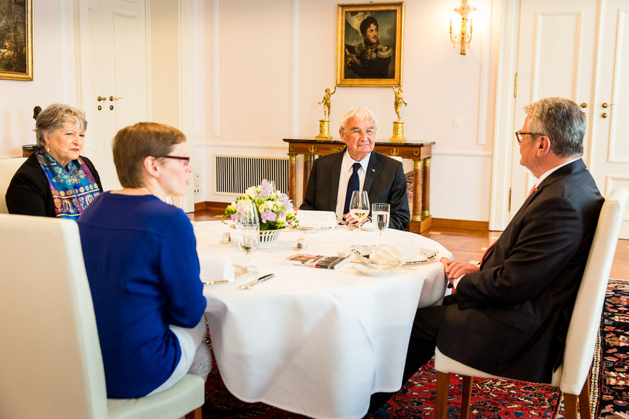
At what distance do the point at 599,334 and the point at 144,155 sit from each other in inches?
115

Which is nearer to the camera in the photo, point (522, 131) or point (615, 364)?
point (522, 131)

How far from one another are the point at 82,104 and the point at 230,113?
2.01 metres

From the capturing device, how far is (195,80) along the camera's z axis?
7.92 metres

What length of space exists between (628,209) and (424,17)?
9.80ft

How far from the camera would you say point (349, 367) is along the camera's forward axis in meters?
1.94

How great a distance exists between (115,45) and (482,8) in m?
4.09

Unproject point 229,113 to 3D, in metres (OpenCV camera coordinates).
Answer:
(-1.09, -1.24, 7.95)

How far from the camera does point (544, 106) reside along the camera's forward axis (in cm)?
217

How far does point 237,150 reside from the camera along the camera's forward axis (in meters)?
7.98

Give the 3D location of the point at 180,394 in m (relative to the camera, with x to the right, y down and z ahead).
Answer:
(-0.40, 0.54, 1.81)

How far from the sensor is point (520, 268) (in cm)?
200

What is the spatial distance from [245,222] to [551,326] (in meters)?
1.07

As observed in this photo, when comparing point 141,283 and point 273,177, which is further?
point 273,177

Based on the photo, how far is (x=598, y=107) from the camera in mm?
6305

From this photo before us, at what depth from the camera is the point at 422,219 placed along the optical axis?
6.78 m

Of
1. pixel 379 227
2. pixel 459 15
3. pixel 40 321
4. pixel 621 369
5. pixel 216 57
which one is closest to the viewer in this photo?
pixel 40 321

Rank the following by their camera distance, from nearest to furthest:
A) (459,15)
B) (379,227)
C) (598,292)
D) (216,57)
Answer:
(598,292), (379,227), (459,15), (216,57)

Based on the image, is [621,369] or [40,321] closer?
[40,321]

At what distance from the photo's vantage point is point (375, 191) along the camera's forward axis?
11.3ft

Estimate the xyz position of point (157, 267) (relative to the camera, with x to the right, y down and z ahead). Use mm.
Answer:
(-434, 162, 1704)

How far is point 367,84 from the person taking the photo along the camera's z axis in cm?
712

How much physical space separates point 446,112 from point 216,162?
3.07 meters
